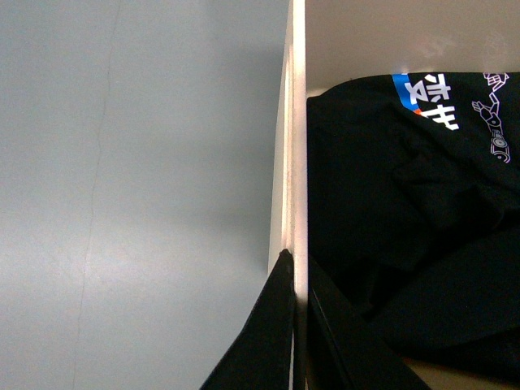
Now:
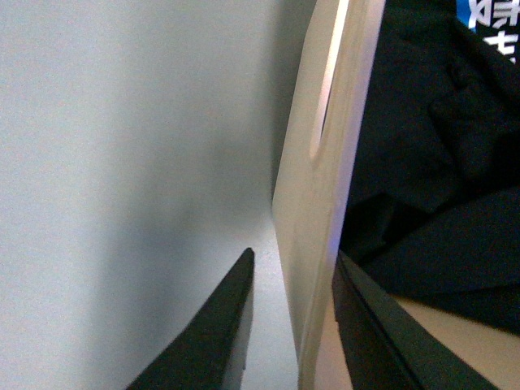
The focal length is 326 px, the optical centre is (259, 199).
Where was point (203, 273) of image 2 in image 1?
[222, 284]
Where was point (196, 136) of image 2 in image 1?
[208, 188]
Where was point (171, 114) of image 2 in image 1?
[190, 176]
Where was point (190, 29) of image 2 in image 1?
[198, 120]
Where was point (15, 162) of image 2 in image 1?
[86, 220]
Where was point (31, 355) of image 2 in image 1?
[102, 360]
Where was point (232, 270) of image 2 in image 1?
on the gripper
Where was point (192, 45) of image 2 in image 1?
[200, 130]
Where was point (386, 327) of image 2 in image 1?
on the gripper
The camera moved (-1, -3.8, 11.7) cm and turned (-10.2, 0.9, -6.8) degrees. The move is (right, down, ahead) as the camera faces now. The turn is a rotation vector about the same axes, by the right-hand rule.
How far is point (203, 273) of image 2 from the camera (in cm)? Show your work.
Same point in image 1: (222, 284)
Lens distortion: small
Without the rotation = (222, 284) rotated by (10.2, -0.9, 6.8) degrees = (212, 219)
Parallax in y = 219 - 273 = -54 px
Pixels from centre = 219 - 199 = 20 px
Depth = (focal length · move down - pixels from centre · move ahead) / parallax = (326 · (-3.8) - 20 · 11.7) / (-54) = (-1238.8 - 234) / (-54) = -1472.8 / (-54) = 27.3 cm
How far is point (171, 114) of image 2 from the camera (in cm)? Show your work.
Same point in image 1: (190, 176)
Lens distortion: small
Without the rotation = (190, 176) rotated by (10.2, -0.9, 6.8) degrees = (189, 108)
Parallax in x = 189 - 171 = 18 px
Pixels from centre = 189 - 259 = -70 px
Depth = (focal length · move right - pixels from centre · move ahead) / parallax = (326 · (-1) - (-70) · 11.7) / 18 = (-326 - (-819)) / 18 = 493 / 18 = 27.4 cm
